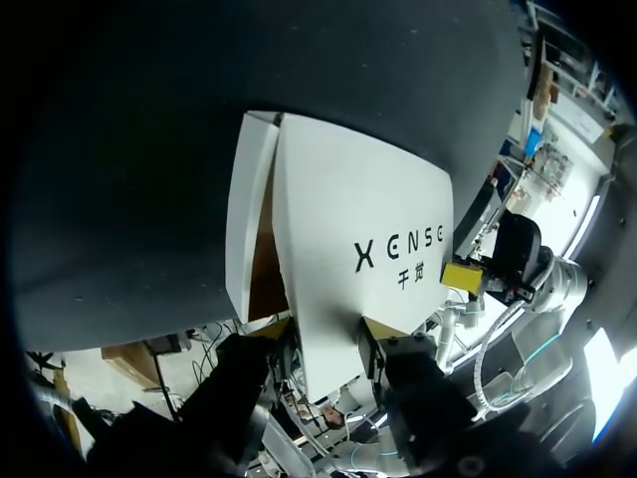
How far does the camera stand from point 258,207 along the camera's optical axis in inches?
3.70

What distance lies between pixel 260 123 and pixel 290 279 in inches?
2.77

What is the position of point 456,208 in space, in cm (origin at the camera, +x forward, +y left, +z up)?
(43.8, -31.4, 9.2)

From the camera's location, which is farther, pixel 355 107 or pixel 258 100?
pixel 355 107

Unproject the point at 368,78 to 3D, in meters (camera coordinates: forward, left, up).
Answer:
(0.110, -0.029, 0.118)

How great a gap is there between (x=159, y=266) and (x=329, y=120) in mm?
153

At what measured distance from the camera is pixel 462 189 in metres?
0.383

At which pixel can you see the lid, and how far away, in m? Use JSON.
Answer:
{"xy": [368, 199], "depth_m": 0.111}

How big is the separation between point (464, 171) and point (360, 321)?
0.371 m

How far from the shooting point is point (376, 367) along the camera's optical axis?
0.077 metres

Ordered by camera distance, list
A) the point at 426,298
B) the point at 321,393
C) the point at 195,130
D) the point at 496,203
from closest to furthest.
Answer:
the point at 195,130 → the point at 321,393 → the point at 426,298 → the point at 496,203

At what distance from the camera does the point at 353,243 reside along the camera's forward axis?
10.8 centimetres

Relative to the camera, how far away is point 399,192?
0.421 ft

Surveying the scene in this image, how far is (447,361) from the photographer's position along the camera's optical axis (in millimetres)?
1076

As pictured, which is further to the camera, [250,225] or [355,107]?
[355,107]

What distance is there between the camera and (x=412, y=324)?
168 mm

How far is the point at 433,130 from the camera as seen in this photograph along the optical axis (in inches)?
7.52

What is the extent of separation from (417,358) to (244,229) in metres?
0.100
